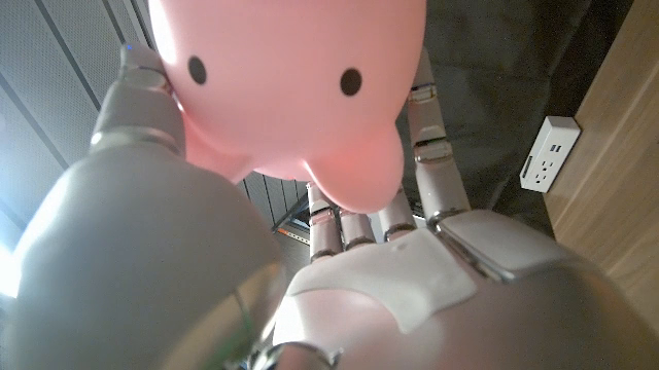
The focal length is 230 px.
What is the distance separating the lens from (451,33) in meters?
0.510

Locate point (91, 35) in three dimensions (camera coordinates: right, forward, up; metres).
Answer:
(-0.567, 0.557, 0.348)

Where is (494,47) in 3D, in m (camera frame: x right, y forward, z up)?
(0.361, 0.487, 0.280)

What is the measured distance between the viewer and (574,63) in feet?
1.450

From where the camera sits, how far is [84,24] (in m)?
0.543

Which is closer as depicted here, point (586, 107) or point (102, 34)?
point (586, 107)

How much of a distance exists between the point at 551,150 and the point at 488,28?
0.265 meters

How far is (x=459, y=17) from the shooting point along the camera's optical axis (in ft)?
1.615

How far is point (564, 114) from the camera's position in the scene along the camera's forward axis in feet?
1.567

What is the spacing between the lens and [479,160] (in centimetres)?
57.3

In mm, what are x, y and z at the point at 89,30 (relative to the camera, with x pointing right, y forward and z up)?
(-566, 552, 356)

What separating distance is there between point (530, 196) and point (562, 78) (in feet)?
0.799

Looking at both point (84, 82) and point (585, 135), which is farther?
point (84, 82)

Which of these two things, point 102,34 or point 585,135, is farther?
point 102,34

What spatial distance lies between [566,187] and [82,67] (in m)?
1.115

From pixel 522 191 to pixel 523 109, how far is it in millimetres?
184

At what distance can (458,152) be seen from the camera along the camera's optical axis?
0.585m

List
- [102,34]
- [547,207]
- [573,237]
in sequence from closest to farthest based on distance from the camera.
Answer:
1. [573,237]
2. [547,207]
3. [102,34]

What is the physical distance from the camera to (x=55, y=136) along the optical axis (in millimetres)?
574

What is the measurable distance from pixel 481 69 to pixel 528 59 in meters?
0.080

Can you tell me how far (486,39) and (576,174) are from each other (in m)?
0.301

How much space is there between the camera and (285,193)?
961 millimetres

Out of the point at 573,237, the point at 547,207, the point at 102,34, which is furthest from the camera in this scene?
the point at 102,34
